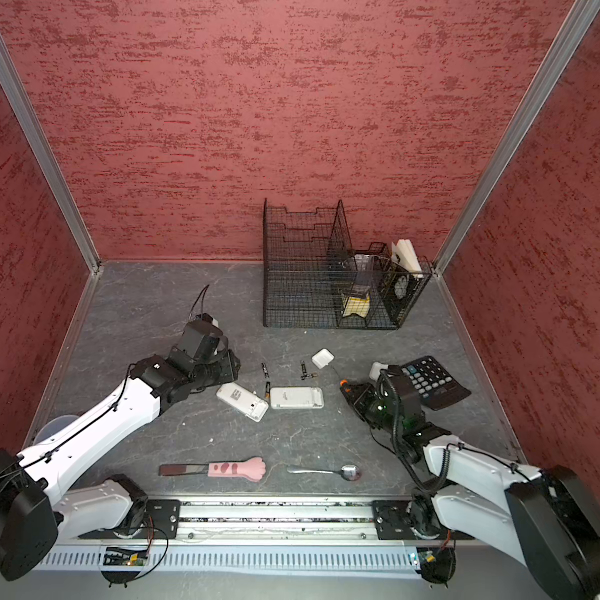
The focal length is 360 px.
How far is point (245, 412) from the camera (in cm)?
89.4
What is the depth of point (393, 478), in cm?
81.3
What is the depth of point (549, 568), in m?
0.43
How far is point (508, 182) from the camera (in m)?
0.96
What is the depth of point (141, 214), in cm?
112.0
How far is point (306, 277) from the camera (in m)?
1.21
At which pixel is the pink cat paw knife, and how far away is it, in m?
(254, 469), 0.796 m
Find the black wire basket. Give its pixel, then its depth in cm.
(314, 277), 120.5 cm
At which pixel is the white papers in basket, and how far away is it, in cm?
(402, 252), 99.8 cm
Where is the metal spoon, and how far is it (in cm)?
(351, 473), 79.4 cm
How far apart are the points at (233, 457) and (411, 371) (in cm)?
51.5
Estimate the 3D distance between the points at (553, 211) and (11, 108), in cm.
126.9
